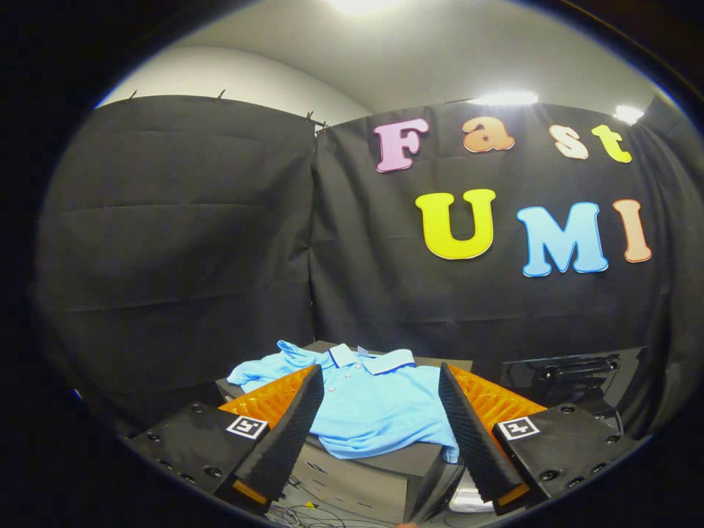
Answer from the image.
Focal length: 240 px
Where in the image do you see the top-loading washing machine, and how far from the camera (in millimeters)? not in the image
